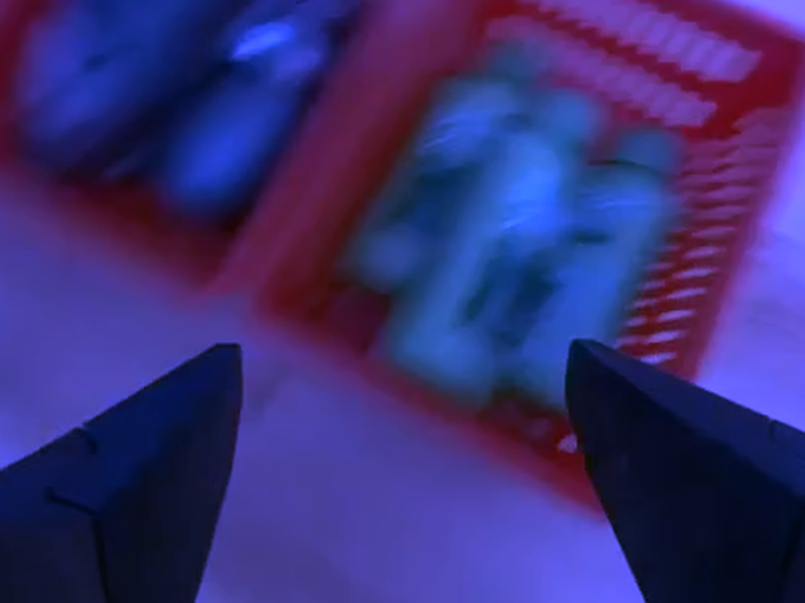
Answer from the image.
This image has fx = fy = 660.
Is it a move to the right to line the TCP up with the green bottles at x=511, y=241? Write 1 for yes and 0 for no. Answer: 1
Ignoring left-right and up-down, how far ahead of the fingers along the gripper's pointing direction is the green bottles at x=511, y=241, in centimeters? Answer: Approximately 8.8 centimeters
